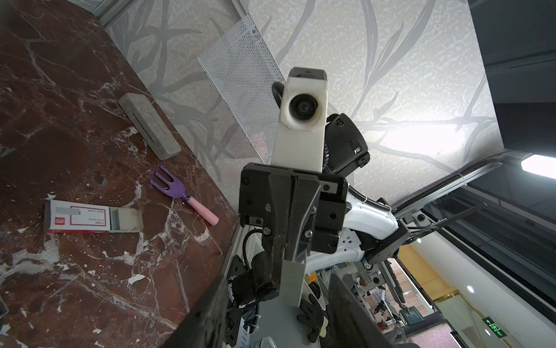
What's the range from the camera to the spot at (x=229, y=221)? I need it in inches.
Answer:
It's about 25.7 inches away.
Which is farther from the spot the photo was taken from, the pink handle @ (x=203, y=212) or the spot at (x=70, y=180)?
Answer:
The pink handle @ (x=203, y=212), by depth.
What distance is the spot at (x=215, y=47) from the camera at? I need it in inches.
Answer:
It's about 23.6 inches away.
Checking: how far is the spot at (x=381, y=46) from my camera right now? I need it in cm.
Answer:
Somewhere near 62.1 centimetres.
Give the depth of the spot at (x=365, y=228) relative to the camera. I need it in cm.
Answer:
Its depth is about 37.5 centimetres.
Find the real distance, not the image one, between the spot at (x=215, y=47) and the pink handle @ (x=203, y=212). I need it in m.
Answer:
Just about 0.465 metres.
